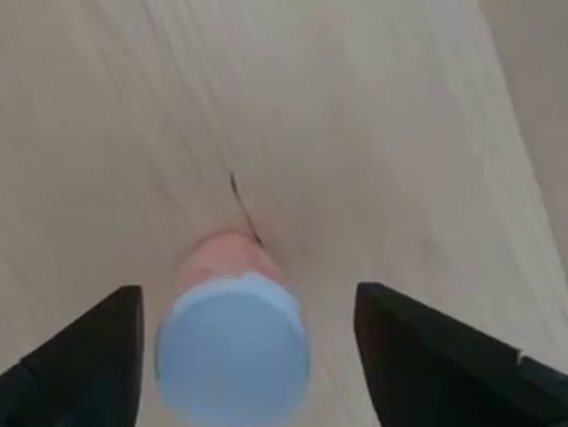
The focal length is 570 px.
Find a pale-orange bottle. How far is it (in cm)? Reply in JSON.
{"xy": [230, 349], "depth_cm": 9.6}
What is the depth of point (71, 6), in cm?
14.9
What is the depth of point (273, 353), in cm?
9.6
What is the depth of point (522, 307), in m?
0.15
